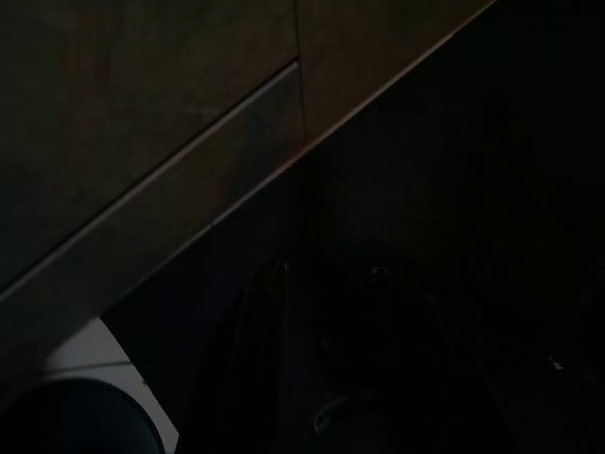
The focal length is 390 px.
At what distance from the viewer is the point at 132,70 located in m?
0.237

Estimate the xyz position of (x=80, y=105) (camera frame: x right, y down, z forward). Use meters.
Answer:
(-0.135, -0.072, 0.232)

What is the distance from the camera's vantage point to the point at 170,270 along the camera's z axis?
2.169 ft

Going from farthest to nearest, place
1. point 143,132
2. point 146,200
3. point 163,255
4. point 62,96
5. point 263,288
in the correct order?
point 163,255 > point 146,200 > point 143,132 > point 62,96 > point 263,288

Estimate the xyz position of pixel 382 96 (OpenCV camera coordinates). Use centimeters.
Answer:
(14.8, -23.3, 69.8)

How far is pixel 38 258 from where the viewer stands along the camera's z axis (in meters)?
0.337

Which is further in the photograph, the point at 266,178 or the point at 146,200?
the point at 266,178

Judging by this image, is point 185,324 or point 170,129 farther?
point 185,324

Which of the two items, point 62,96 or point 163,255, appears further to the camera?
point 163,255

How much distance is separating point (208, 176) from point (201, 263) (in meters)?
0.258

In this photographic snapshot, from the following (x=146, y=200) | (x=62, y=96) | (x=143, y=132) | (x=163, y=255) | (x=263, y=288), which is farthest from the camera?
(x=163, y=255)

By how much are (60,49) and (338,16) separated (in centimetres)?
24.5

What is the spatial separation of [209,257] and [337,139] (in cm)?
30.7

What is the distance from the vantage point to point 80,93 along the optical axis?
0.225 meters

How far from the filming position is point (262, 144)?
18.68 inches

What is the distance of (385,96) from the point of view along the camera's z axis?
69.7 cm

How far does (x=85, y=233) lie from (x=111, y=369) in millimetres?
412

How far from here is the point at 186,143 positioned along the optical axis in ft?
1.152

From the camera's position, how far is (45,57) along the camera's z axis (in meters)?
0.193

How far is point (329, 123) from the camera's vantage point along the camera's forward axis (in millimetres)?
592

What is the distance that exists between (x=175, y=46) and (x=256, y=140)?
212 millimetres

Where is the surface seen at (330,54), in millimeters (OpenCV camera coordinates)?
(30, -179, 402)

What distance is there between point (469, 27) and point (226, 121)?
1.929 ft
